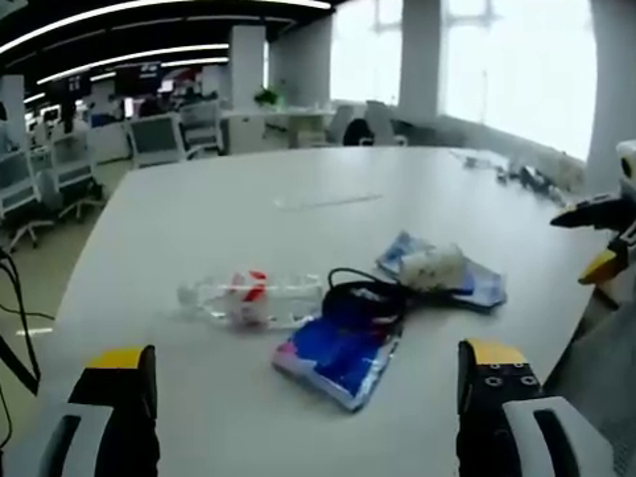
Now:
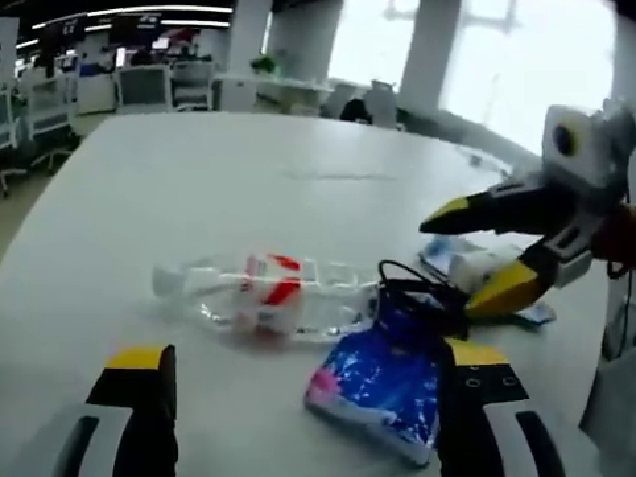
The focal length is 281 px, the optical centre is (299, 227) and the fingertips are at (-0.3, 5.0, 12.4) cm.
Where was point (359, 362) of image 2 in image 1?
[311, 340]
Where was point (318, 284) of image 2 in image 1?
[277, 288]
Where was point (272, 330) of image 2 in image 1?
[255, 321]
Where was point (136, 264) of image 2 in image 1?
[164, 285]
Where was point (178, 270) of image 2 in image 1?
[193, 287]
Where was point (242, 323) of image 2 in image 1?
[233, 318]
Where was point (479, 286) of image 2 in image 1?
[417, 279]
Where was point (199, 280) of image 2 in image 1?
[206, 293]
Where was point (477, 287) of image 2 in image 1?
[415, 281]
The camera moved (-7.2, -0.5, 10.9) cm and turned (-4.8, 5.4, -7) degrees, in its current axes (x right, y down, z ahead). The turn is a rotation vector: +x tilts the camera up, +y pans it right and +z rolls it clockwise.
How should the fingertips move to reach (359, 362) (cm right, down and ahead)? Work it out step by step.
In image 1: (311, 340)
Lens distortion: too large to triangulate
Depth ≈ 19.3 cm
Right of the camera ≈ 4.6 cm
Down from the camera ≈ 10.3 cm
From the fingertips = (right, down, depth) - fingertips = (4.6, 10.3, 19.3) - (-0.3, 5.0, 12.4) = (4.9, 5.3, 6.9) cm
If I closed now, would that point be between the fingertips? no
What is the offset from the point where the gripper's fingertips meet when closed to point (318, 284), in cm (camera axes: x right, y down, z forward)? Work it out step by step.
In image 1: (277, 288)
Lens distortion: small
Without the rotation = (277, 288) rotated by (4.8, -5.4, 7) degrees = (245, 260)
Shift in x = 245 - 318 = -73 px
Pixels from centre = 245 - 299 = -54 px
Depth = (focal length · move right - pixels from centre · move ahead) / shift = (281 · (-7.2) - (-54) · 10.9) / (-73) = (-2023.2 - (-588.6)) / (-73) = -1434.6 / (-73) = 19.7 cm
Right of the camera = (x - centre x) · depth / focal length = (318 - 299) · 19.7 / 281 = 1.3 cm
Down from the camera = (y - centre y) · depth / focal length = (284 - 227) · 19.7 / 281 = 4.0 cm
From the fingertips = (right, down, depth) - fingertips = (1.3, 4.0, 19.7) - (-0.3, 5.0, 12.4) = (1.6, -1.0, 7.3) cm
If I closed now, would that point be between the fingertips? no
